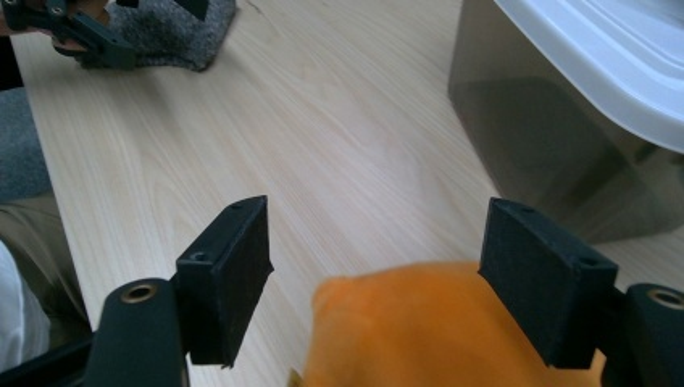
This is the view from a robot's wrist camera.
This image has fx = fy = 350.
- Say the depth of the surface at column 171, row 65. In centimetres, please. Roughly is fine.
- 37 centimeters
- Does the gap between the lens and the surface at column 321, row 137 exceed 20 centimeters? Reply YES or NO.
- YES
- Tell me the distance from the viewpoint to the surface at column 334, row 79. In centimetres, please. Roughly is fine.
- 36 centimeters
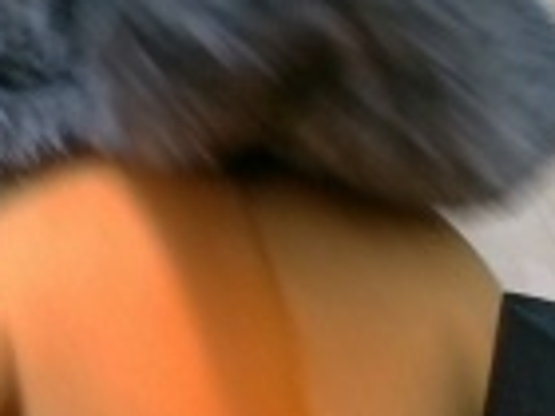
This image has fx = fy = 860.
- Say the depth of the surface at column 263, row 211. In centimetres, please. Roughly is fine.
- 10 centimeters
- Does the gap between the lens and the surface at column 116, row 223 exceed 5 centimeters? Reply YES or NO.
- YES
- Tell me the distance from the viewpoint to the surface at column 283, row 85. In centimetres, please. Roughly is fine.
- 11 centimeters
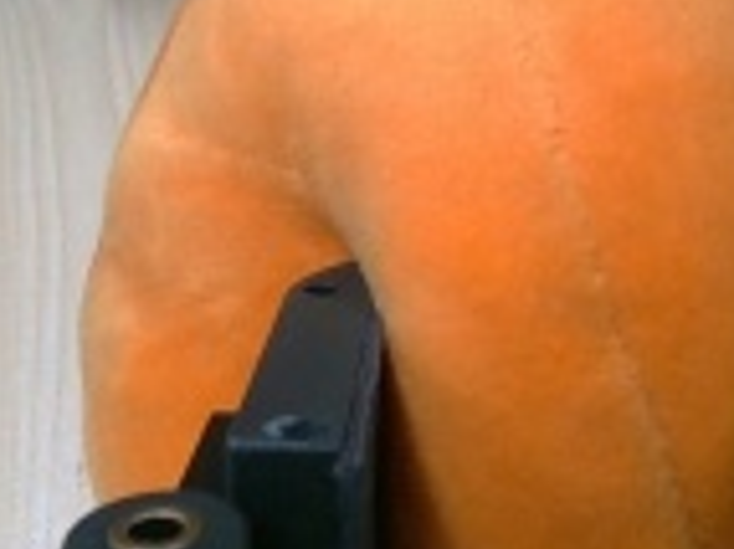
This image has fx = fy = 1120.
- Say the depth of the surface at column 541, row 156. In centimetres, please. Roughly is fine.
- 8 centimeters
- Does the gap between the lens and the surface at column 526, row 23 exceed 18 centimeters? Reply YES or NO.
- NO
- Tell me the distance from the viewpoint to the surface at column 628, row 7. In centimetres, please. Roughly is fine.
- 8 centimeters
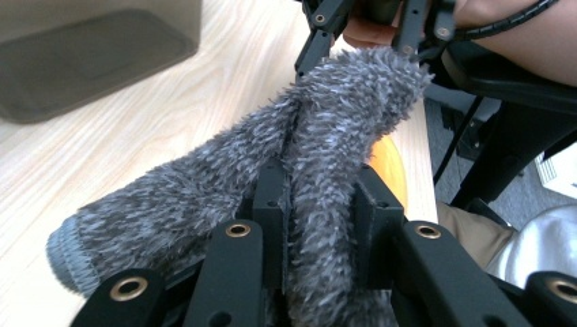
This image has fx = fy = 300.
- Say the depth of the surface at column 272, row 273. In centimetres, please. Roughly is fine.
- 8 centimeters
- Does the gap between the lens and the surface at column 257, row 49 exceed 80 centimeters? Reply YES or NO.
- NO
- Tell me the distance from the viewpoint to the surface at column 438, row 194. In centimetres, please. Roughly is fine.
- 113 centimeters
